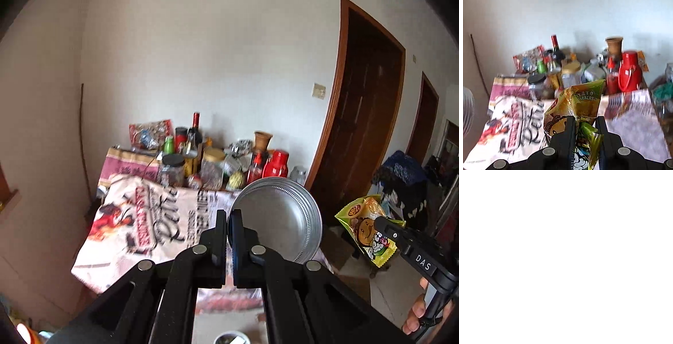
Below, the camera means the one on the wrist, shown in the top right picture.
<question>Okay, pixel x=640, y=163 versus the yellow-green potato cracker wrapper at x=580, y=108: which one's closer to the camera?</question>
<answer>pixel x=640, y=163</answer>
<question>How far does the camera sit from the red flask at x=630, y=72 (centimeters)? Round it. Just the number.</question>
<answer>58</answer>
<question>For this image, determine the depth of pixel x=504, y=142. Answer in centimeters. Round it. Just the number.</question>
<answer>59</answer>
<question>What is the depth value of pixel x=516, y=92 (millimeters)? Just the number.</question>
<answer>803</answer>
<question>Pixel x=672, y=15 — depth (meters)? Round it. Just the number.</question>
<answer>0.70</answer>
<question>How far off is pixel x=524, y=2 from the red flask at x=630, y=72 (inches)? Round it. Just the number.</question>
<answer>29</answer>
